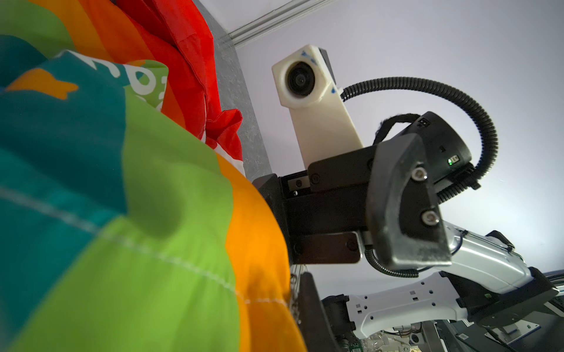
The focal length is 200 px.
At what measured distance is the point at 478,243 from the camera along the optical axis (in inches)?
9.93

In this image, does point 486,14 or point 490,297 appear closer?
point 490,297

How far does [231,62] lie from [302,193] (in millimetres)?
555

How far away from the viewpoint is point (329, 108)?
116 mm

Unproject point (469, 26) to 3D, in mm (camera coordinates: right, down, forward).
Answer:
(539, -401, 575)

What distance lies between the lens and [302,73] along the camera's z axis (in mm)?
118

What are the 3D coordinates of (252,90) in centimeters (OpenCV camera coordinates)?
(-11.0, -26.3, 67.4)

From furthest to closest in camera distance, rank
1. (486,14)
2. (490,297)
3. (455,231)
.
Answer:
1. (486,14)
2. (490,297)
3. (455,231)

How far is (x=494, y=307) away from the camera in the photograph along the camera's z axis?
0.967 ft

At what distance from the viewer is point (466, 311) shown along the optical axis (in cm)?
31.7

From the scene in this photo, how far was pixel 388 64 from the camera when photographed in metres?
0.621

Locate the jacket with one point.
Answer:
[259,243]

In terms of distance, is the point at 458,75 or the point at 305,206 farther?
the point at 458,75

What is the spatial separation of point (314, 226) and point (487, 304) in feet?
1.233

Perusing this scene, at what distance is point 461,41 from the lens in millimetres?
584

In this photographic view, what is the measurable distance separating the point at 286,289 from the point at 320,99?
0.094m

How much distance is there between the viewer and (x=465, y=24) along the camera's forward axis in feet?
1.891

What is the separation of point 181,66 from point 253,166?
0.974 feet
